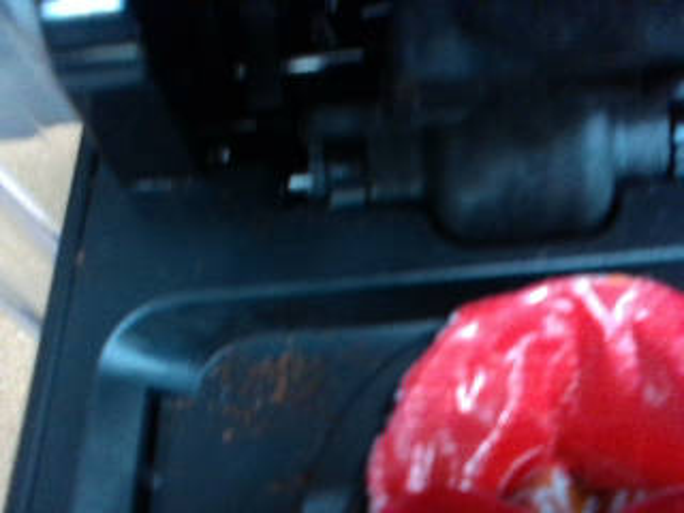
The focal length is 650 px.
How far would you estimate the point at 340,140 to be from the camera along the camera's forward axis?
82 millimetres

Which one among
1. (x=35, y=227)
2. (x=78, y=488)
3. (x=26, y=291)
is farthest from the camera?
(x=26, y=291)

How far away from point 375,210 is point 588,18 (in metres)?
0.036

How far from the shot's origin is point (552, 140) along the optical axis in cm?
7.7

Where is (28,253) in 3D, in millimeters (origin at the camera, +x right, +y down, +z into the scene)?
(-70, -1, 144)

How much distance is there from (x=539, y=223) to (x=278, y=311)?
34 millimetres

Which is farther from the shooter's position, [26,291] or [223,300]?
[26,291]

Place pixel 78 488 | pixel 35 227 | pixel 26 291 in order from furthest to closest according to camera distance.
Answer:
pixel 26 291 > pixel 35 227 > pixel 78 488

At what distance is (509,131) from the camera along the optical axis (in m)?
0.077

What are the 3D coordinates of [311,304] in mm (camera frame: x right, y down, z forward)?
(-5, 6, 82)

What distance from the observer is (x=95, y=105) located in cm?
7.8

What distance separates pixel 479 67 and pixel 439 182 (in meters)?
0.025

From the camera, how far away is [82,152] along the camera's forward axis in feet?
0.303

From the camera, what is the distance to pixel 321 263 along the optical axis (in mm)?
81

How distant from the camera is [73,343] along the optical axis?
78 millimetres

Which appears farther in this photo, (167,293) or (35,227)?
(35,227)

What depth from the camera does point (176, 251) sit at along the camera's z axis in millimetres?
83

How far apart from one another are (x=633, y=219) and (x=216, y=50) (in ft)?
0.199

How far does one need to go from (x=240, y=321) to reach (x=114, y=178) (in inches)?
1.06

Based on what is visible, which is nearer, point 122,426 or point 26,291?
point 122,426

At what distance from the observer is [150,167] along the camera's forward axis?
0.087 metres

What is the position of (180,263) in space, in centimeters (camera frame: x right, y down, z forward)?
(-2.2, 0.1, 8.2)

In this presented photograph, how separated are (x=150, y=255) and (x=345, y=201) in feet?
0.084
